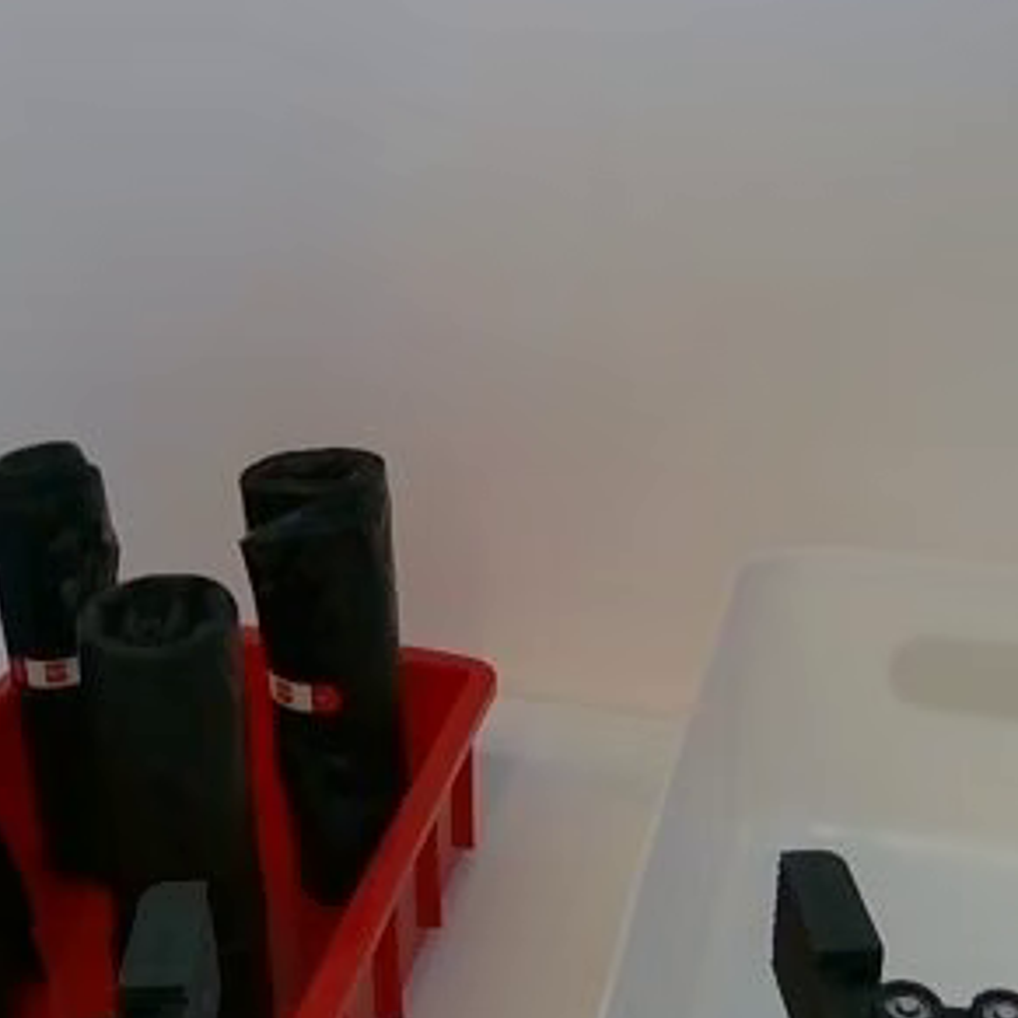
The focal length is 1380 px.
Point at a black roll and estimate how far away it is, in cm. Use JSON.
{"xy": [316, 505], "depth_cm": 42.6}
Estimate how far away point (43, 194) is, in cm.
60.1
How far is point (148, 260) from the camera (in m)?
0.598
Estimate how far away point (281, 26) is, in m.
0.544
